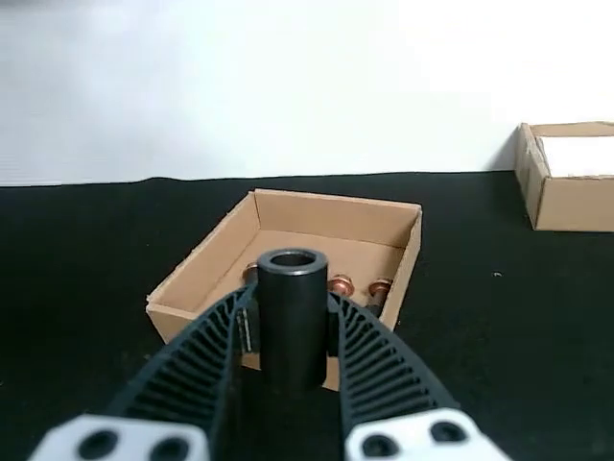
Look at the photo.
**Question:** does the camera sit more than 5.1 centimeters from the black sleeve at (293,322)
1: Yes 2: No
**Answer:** 1

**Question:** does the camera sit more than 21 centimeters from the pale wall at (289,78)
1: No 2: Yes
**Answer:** 2

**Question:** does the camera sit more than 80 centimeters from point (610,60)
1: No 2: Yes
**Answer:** 1

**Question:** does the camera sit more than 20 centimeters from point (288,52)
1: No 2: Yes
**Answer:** 2

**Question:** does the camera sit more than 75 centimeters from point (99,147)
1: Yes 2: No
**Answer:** 2

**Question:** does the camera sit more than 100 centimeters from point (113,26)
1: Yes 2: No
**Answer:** 2

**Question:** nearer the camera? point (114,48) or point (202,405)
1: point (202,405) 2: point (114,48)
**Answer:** 1

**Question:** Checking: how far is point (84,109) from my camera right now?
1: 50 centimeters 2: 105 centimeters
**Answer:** 1

